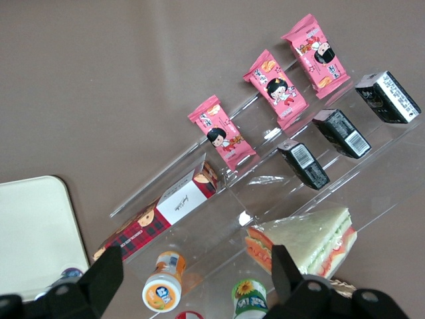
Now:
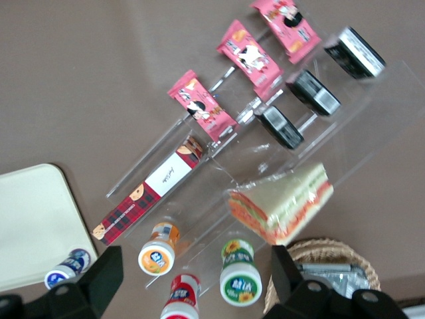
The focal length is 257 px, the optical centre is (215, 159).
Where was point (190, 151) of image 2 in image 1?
[207, 180]
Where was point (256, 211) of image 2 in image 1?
hidden
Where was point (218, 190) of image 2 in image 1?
[228, 219]
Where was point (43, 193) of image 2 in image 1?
[43, 205]
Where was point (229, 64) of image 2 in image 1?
[252, 91]
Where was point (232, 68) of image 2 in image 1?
[255, 96]
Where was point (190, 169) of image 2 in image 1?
[205, 199]
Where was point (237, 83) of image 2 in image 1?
[258, 112]
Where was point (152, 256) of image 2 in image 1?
[158, 291]
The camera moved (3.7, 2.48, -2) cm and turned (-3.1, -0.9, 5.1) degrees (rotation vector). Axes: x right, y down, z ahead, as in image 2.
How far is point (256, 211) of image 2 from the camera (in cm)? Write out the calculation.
Same point in image 1: hidden, so can't triangulate
Estimated depth: about 30.5 cm
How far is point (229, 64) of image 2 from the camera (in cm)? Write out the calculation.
Same point in image 1: (252, 91)
Lens distortion: small
Corrected for the turn = (252, 91) rotated by (3.1, 0.9, -5.1) degrees = (250, 72)
Parallax in x = 250 - 229 = 21 px
Pixels from centre = 250 - 215 = 35 px
Depth = (focal length * move right - pixels from centre * move ahead) / parallax = (257 * 3.7 - 35 * (-2)) / 21 = (950.9 - (-70)) / 21 = 1020.9 / 21 = 48.6 cm
